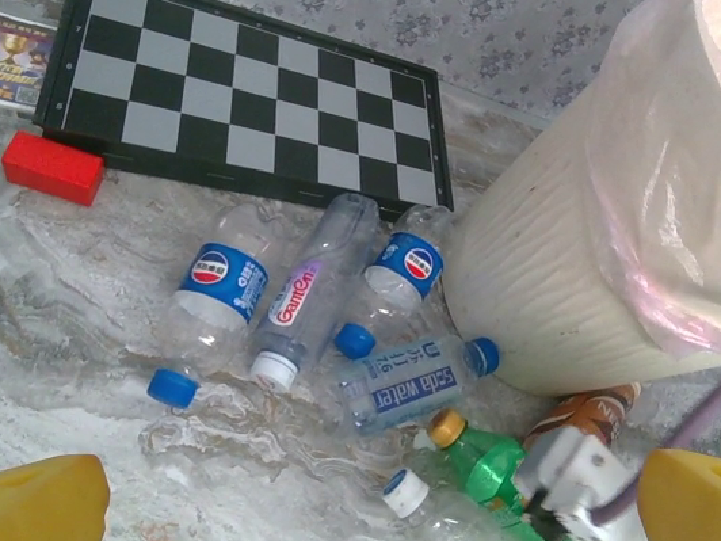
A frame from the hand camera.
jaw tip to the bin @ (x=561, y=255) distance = 318 mm.
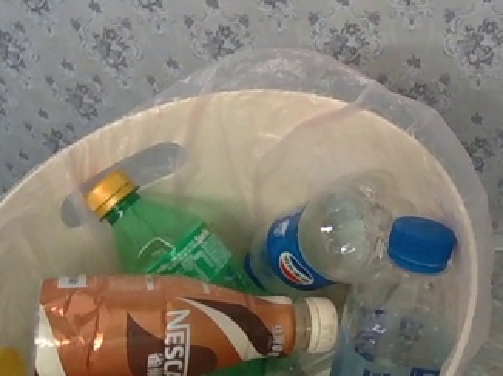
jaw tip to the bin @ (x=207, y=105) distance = 304 mm.
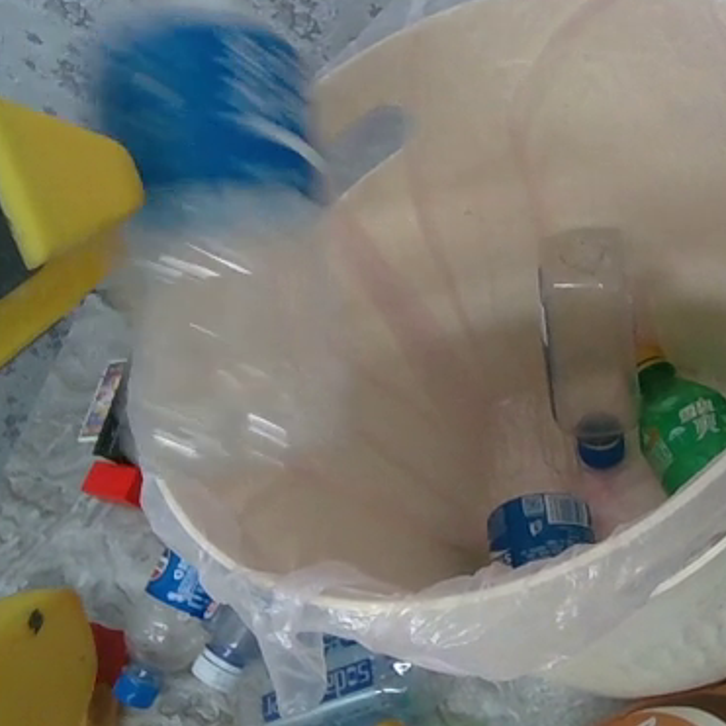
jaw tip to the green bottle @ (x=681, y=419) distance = 379 mm.
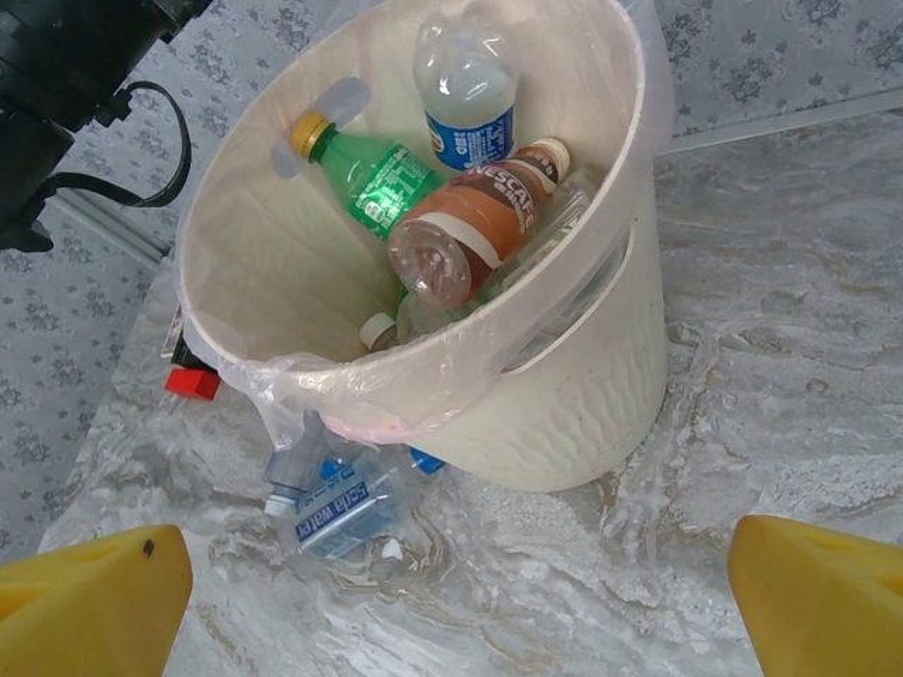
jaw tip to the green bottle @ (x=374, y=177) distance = 305 mm.
